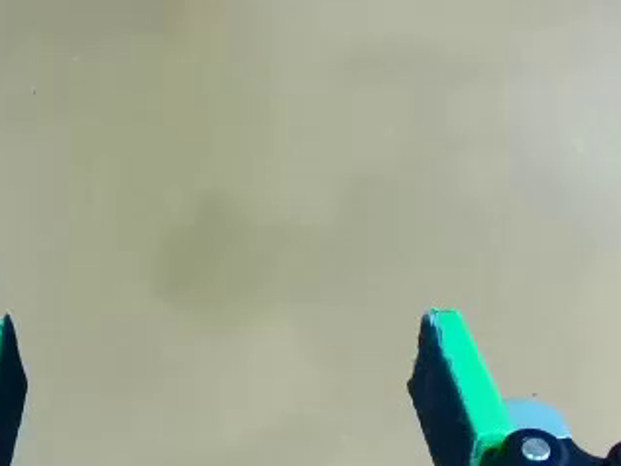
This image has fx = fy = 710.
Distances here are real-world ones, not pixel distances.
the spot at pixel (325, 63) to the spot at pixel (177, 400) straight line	164 mm
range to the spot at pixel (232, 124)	308 mm
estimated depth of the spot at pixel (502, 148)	344 mm
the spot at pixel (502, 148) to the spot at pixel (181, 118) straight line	158 mm
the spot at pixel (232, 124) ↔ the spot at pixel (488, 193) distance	129 mm
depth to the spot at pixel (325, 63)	320 mm
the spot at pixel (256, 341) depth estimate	308 mm
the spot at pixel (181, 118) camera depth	301 mm
